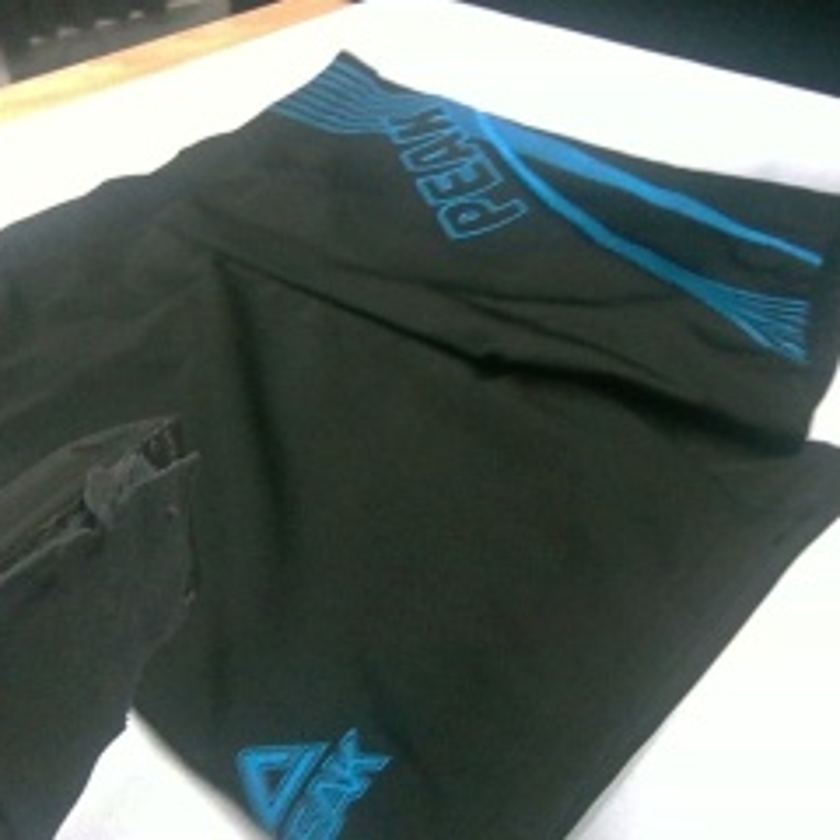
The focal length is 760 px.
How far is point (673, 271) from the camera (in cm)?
34.5
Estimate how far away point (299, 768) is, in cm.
17.6
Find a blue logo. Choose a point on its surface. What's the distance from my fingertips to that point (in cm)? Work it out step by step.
Where the fingertips would meet: at (562, 471), depth ≈ 11.4 cm
Blue logo: at (309, 778), depth ≈ 17.5 cm
Ahead = object depth - fingertip depth = 17.5 - 11.4 = 6.1 cm
Right of the fingertips ≈ -5.3 cm
Down from the fingertips ≈ 7.5 cm
Distance = sqrt(ahead^2 + right^2 + down^2) = sqrt(6.1^2 + (-5.3)^2 + 7.5^2) = 11.0 cm
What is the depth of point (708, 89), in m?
0.537
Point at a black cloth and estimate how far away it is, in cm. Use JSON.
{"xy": [477, 327], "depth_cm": 29.5}
